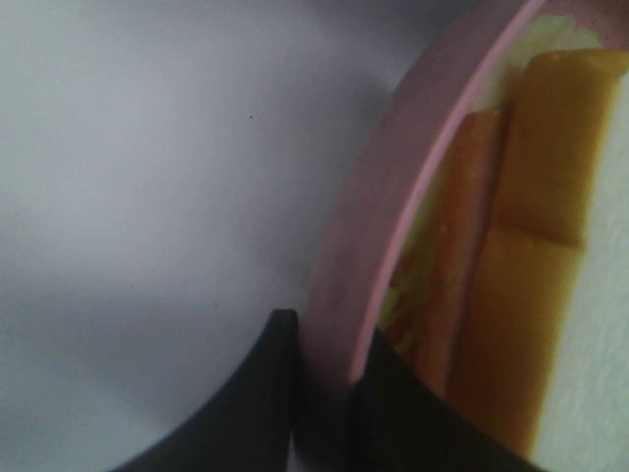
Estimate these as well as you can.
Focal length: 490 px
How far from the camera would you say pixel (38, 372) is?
roughly 207 millimetres
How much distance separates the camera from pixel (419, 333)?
roughly 121 millimetres
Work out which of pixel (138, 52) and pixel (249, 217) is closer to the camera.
pixel (138, 52)
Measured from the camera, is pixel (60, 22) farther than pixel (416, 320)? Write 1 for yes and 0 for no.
1
